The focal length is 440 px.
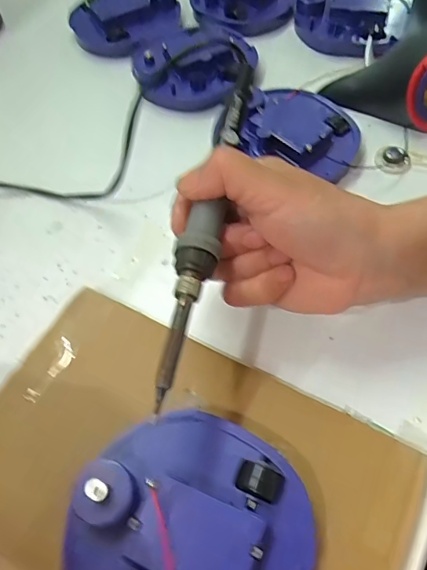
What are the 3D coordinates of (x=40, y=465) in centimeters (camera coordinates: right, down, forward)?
(-9.1, 9.5, 23.3)

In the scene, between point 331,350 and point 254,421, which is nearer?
point 254,421

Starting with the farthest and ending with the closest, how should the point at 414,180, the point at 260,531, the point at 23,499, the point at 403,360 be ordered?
1. the point at 414,180
2. the point at 403,360
3. the point at 23,499
4. the point at 260,531

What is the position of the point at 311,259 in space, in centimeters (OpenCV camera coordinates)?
(4.7, -1.2, 21.4)

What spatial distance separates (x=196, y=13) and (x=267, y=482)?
0.441m

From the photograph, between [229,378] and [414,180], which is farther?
[414,180]

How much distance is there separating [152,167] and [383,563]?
35.4cm

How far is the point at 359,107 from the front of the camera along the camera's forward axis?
37.1cm

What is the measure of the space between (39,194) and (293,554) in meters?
0.292

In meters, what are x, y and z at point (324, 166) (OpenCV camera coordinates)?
(0.079, -0.084, 0.316)

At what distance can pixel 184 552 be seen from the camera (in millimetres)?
189

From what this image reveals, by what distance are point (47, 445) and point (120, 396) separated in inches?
1.79

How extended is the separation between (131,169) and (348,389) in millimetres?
291

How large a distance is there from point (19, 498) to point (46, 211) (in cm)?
19.6

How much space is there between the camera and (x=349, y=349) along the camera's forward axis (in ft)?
0.874

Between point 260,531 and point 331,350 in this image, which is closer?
point 260,531

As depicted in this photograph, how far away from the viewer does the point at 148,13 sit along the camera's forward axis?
0.439m

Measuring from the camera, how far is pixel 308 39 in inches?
16.53

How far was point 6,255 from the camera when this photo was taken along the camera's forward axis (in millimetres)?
314

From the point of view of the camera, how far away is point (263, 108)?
34.2 cm

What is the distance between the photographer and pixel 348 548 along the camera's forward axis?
206 millimetres

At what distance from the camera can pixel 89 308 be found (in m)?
0.281

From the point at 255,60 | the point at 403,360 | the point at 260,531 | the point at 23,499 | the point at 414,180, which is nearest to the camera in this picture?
the point at 260,531
